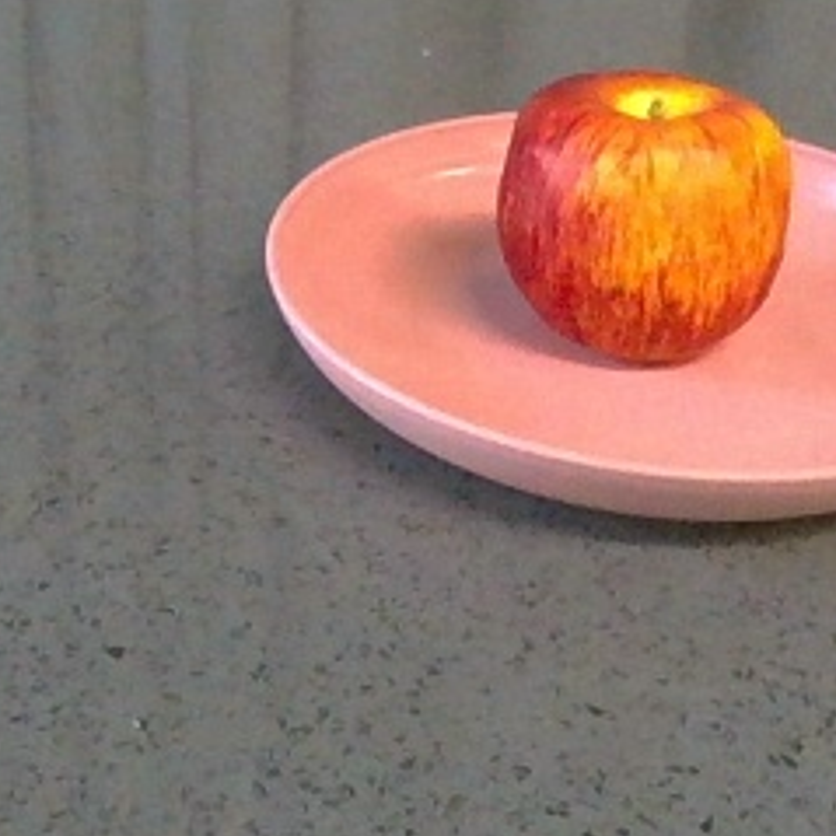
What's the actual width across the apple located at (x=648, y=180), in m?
0.07
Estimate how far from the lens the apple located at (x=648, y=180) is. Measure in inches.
13
